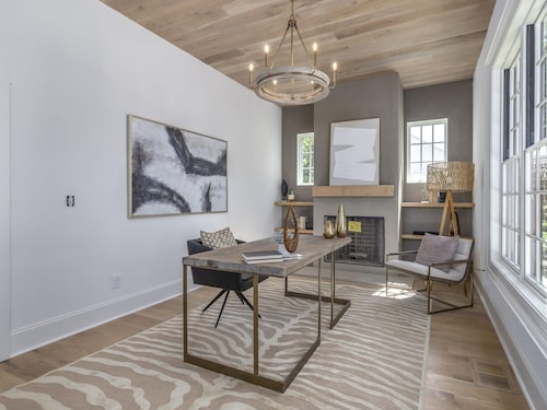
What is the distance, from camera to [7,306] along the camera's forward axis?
7.16 ft

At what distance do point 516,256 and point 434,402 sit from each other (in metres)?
1.45

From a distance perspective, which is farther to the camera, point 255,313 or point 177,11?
point 177,11

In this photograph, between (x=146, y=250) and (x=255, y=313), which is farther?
(x=146, y=250)

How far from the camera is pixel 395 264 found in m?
3.35

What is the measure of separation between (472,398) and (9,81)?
3.52 meters

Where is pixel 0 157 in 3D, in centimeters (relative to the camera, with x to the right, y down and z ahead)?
(-181, -31, 215)

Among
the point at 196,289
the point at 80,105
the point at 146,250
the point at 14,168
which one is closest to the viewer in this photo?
the point at 14,168

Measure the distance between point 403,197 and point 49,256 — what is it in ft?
14.4

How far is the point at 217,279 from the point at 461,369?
1.90m

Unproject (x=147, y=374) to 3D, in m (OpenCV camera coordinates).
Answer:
(-0.79, 1.06, 1.95)

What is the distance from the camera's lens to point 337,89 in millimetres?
4556

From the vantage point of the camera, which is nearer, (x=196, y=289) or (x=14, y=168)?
(x=14, y=168)

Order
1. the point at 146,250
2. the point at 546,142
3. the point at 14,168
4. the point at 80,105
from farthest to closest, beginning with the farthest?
the point at 146,250, the point at 80,105, the point at 14,168, the point at 546,142

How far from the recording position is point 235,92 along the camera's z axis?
449 cm

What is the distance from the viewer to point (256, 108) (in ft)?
16.3

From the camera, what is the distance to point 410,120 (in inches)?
184

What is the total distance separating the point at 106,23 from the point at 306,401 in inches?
132

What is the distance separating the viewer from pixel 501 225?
273cm

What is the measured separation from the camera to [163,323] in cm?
279

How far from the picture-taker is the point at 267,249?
2.36 meters

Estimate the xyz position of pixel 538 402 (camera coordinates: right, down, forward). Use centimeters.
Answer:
(130, 97, 144)

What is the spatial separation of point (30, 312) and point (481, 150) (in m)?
4.30
